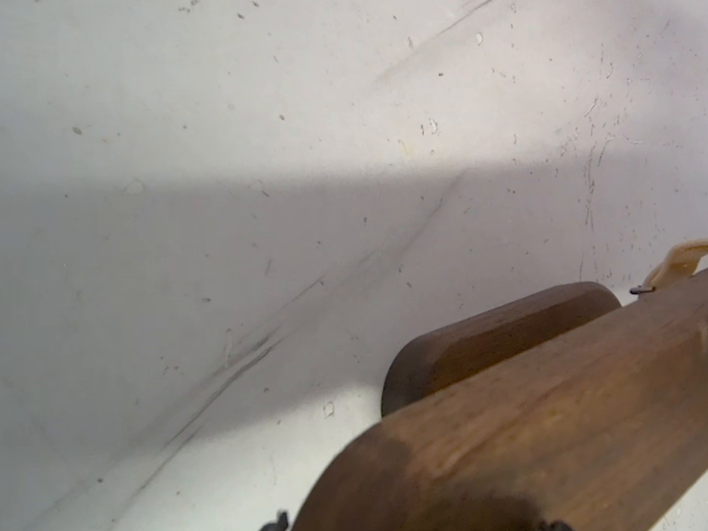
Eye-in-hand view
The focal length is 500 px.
Which one's nearer, the spot at (187,364) or the spot at (454,194)?
The spot at (187,364).
How far into the scene is the spot at (348,259), counting from the camera? (Unit: cm)
17.7 cm.
The spot at (28,253): more than 20 cm from the lens or not? Reply YES or NO.
NO.
